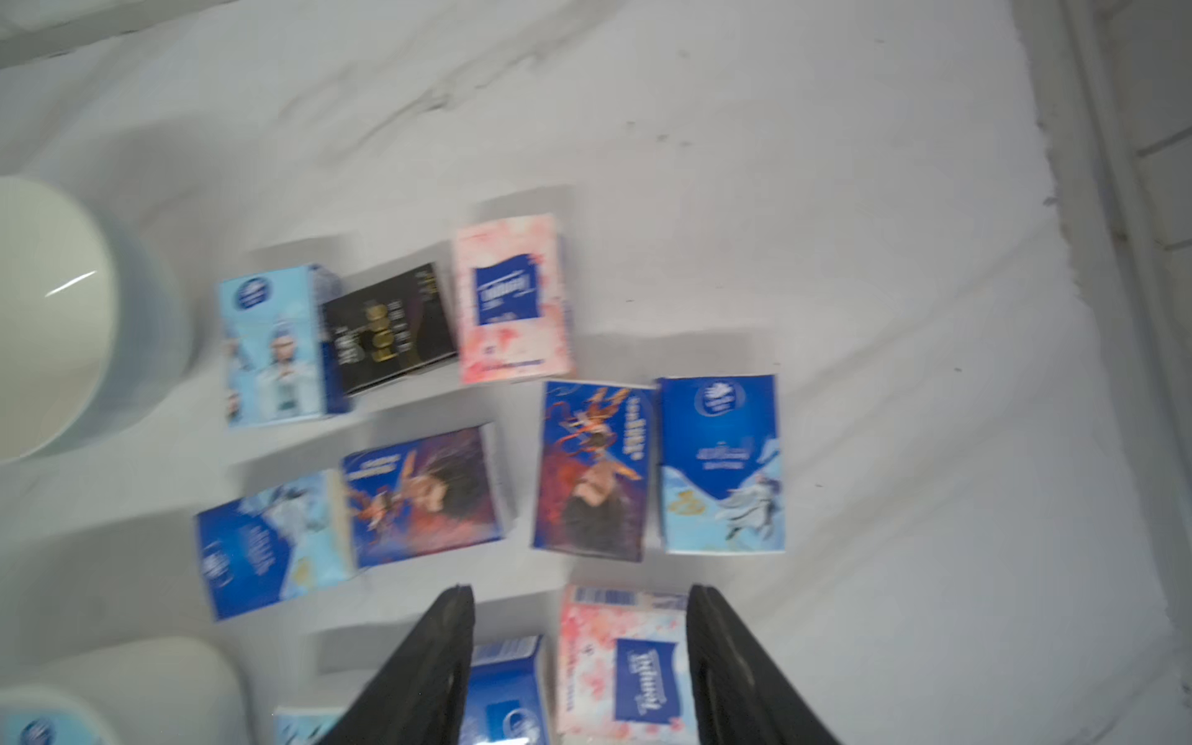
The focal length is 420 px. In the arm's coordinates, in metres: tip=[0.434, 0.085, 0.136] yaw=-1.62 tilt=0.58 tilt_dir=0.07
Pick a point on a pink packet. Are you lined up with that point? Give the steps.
Pink packet: pixel (621, 665)
Spot straight below the gripper: (599, 519)
Gap right in the image ~ 0.009 m
Gap up in the image ~ -0.061 m
Image right, in the arm's axes = (cos(yaw), sin(yaw)) = (cos(-1.62), sin(-1.62)) = (-0.049, -0.999)
Image up, in the arm's axes = (-sin(yaw), cos(yaw)) = (0.999, -0.049)
Move = gap right * image right + gap up * image up = 0.009 * (-0.049, -0.999) + (-0.061) * (0.999, -0.049) = (-0.061, -0.006) m
New position = tip + move = (0.434, 0.085) + (-0.061, -0.006) = (0.373, 0.079) m
Length of the move = sqrt((-0.061)**2 + (-0.006)**2) = 0.061 m
Lined up (within 0.02 m)? 0.061 >= 0.02, so no
